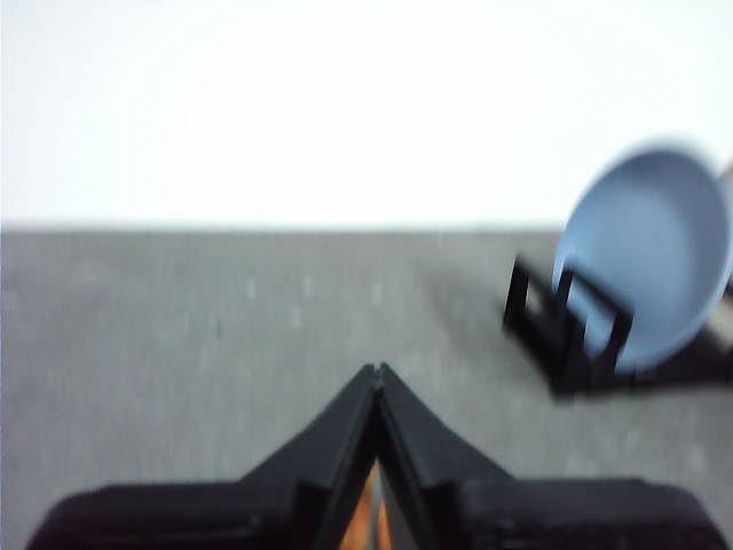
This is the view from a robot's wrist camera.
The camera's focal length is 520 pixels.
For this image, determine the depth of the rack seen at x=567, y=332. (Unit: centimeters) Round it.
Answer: 43 centimeters
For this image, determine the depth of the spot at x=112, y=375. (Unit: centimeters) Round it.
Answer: 44 centimeters
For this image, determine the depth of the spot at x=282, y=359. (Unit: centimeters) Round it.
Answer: 47 centimeters
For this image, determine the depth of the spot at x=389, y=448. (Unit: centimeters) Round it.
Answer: 10 centimeters
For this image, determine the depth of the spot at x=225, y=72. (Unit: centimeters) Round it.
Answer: 67 centimeters
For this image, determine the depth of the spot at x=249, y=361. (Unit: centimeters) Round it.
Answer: 47 centimeters
